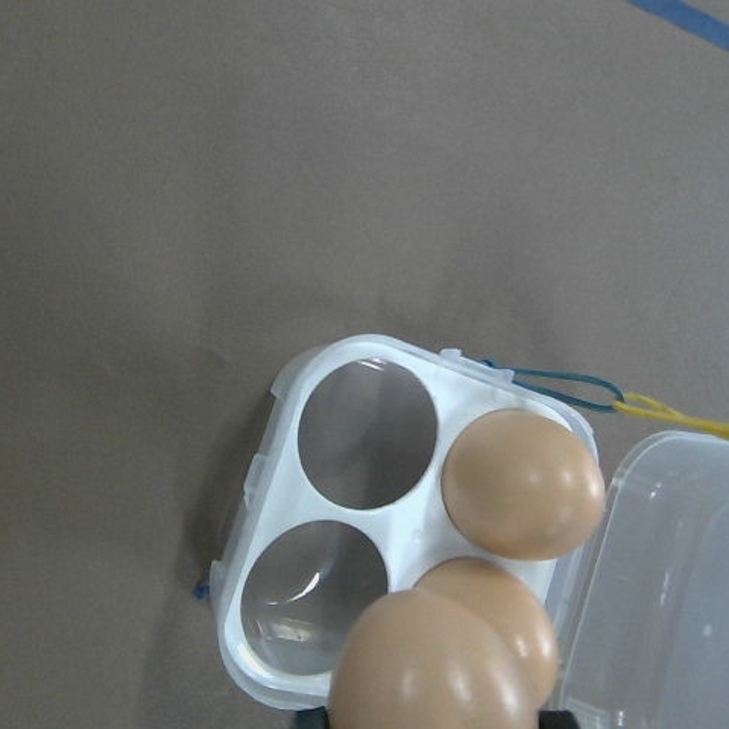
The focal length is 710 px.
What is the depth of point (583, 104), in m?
0.259
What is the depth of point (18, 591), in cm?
19.5
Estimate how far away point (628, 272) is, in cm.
26.8
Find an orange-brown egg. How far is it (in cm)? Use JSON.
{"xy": [422, 664], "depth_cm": 14.7}
